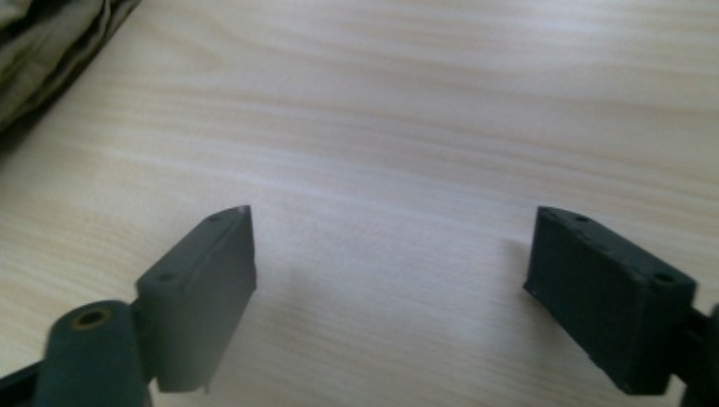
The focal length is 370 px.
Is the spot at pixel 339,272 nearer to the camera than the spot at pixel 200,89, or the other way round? spot at pixel 339,272
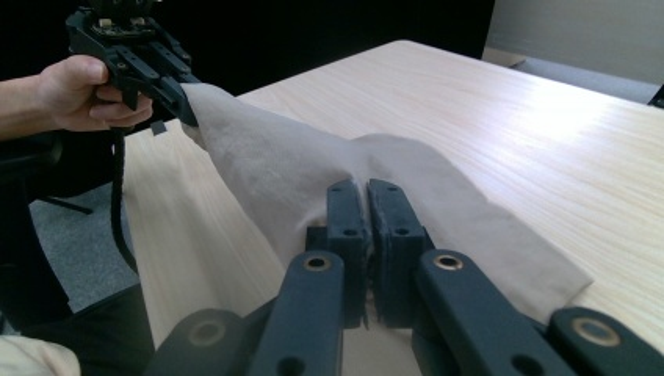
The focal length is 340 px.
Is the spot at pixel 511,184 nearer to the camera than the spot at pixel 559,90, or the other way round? spot at pixel 511,184
